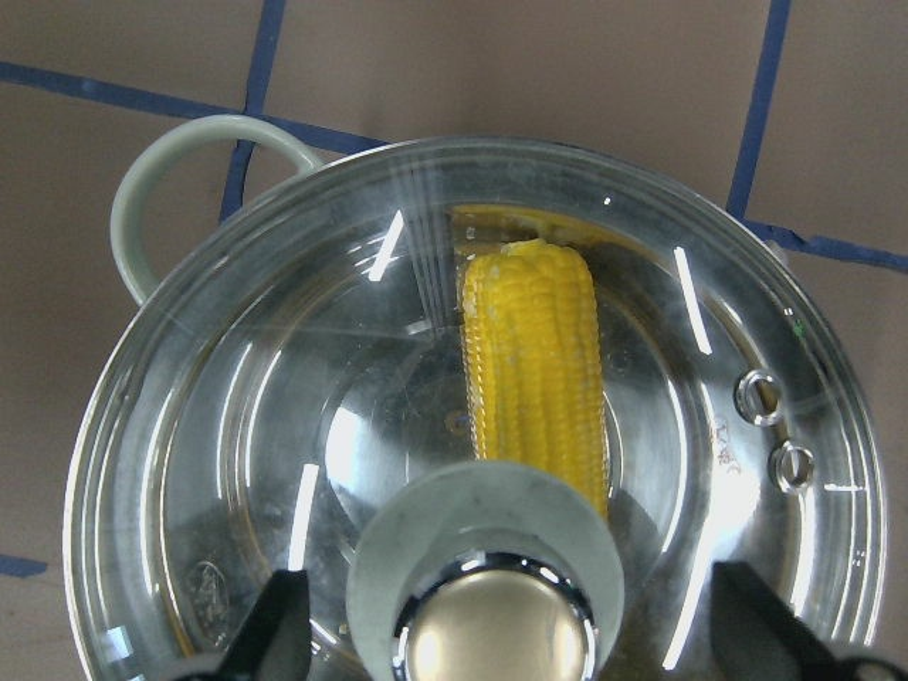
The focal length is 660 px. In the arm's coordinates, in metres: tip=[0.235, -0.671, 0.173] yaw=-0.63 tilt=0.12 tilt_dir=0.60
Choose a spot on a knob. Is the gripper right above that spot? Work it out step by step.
Knob: pixel (491, 566)
Where the gripper would land: (505, 578)
Offset right in the picture ≈ -0.005 m
Offset up in the picture ≈ 0.012 m
Picture right, in the arm's axes = (cos(yaw), sin(yaw)) = (cos(-0.63), sin(-0.63)) = (0.808, -0.589)
Picture up, in the arm's axes = (-sin(yaw), cos(yaw)) = (0.589, 0.808)
Move = offset right × picture right + offset up × picture up = -0.005 × (0.808, -0.589) + 0.012 × (0.589, 0.808) = (0.003, 0.013) m
New position = tip + move = (0.235, -0.671) + (0.003, 0.013) = (0.238, -0.658) m
Distance to move = √(0.003² + 0.013²) = 0.013 m
Lined up (within 0.02 m)? 0.013 < 0.02, so yes
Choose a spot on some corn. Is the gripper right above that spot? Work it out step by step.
Corn: pixel (532, 369)
Where the gripper would land: (505, 578)
Offset right in the picture ≈ 0.018 m
Offset up in the picture ≈ 0.048 m
Picture right, in the arm's axes = (cos(yaw), sin(yaw)) = (cos(-0.63), sin(-0.63)) = (0.808, -0.589)
Picture up, in the arm's axes = (-sin(yaw), cos(yaw)) = (0.589, 0.808)
Move = offset right × picture right + offset up × picture up = 0.018 × (0.808, -0.589) + 0.048 × (0.589, 0.808) = (0.043, 0.028) m
New position = tip + move = (0.235, -0.671) + (0.043, 0.028) = (0.278, -0.643) m
Distance to move = √(0.043² + 0.028²) = 0.051 m
Lined up (within 0.02 m)? 0.051 ≥ 0.02, so no
